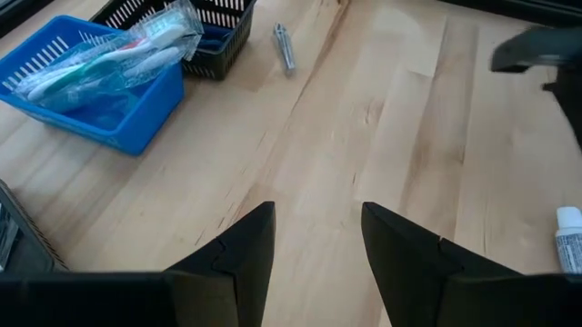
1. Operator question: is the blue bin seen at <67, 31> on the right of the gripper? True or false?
False
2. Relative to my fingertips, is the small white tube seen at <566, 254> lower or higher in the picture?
The small white tube seen at <566, 254> is lower in the picture.
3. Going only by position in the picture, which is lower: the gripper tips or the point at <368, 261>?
The point at <368, 261> is lower in the picture.
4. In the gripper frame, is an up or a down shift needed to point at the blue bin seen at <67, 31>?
Go up.
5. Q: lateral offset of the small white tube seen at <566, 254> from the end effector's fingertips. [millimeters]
Looks like 218 millimeters right.
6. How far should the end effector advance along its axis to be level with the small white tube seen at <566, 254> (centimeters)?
Roughly 11 centimeters ahead of the tips.
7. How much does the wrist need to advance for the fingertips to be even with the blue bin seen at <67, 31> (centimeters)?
24 centimeters in the pointing direction.
